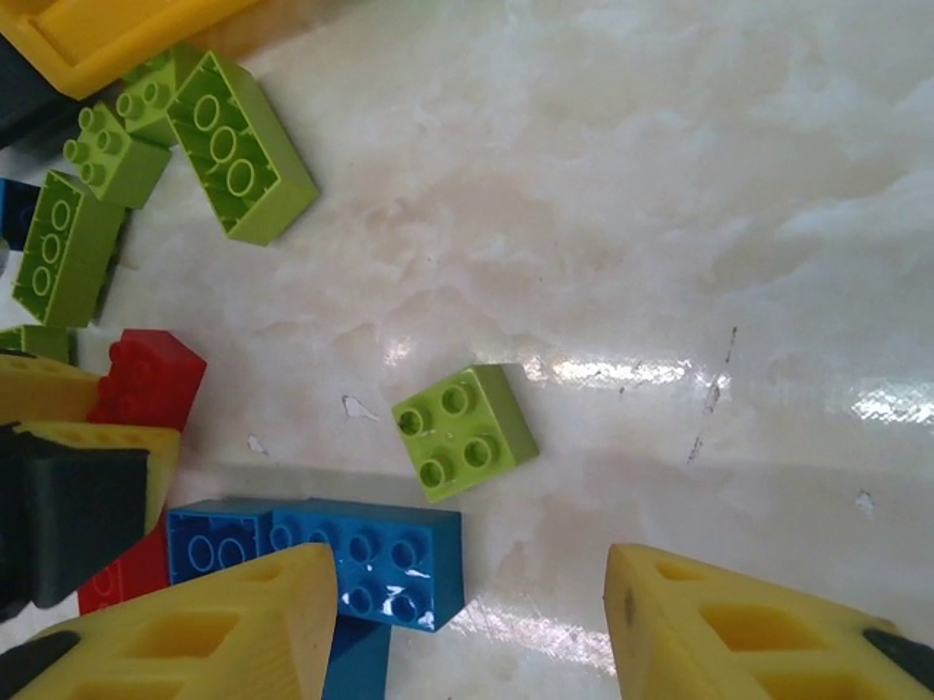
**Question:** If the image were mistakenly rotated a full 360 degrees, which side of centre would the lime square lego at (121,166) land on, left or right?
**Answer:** left

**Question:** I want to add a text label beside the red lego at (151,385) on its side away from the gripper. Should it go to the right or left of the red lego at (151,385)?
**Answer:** left

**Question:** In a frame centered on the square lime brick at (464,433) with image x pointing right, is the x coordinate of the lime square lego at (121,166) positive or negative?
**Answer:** negative

